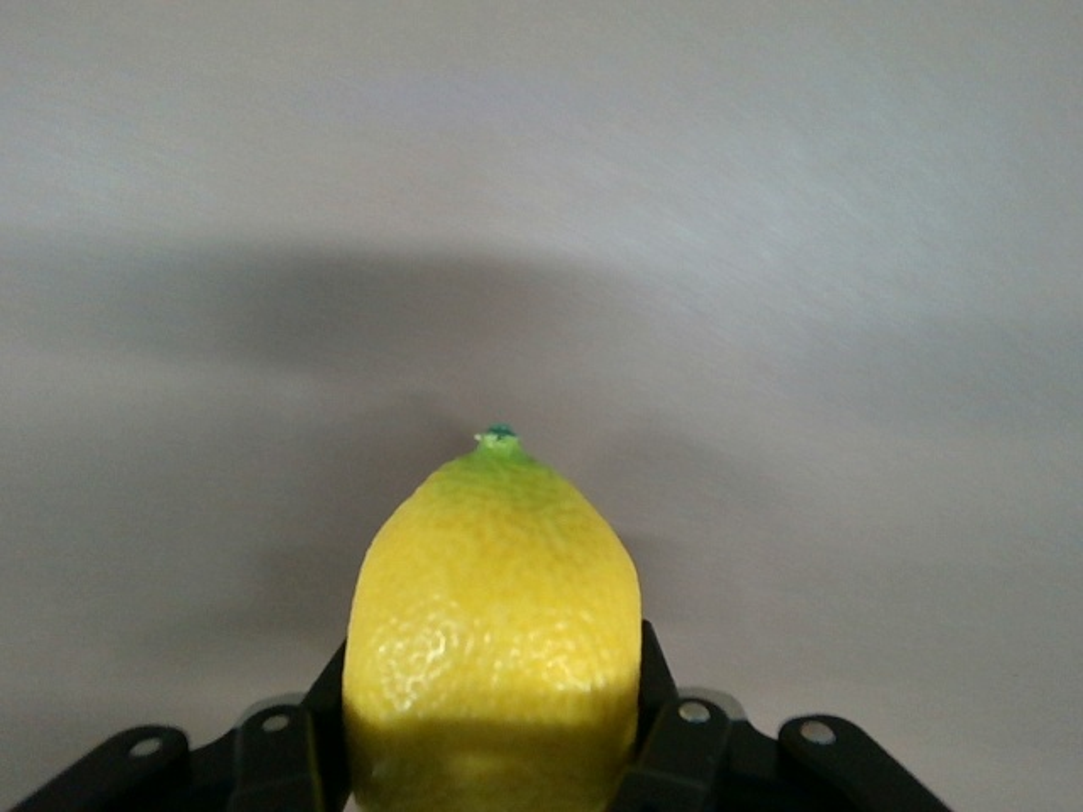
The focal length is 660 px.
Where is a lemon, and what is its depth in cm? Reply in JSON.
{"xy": [491, 675], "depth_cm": 10.2}
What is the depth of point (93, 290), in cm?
18.7
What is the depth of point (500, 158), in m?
0.18
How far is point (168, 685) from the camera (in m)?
0.21
